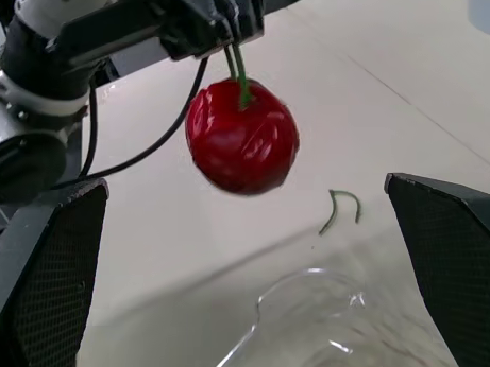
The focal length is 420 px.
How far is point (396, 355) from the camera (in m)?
0.256
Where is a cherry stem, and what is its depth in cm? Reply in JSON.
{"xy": [246, 97], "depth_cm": 10.3}
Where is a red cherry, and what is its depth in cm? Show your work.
Position in the image: (243, 150)
Edges: (223, 80), (261, 193)
Size in the image = √((261 − 223)² + (193 − 80)²) = 119 px
Physical size ≈ 3.0 cm
Depth = focal length × physical size / size in the image = 420 × 3.0 / 119 = 10.6 cm
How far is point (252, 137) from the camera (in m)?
0.100
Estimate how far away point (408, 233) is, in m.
0.094
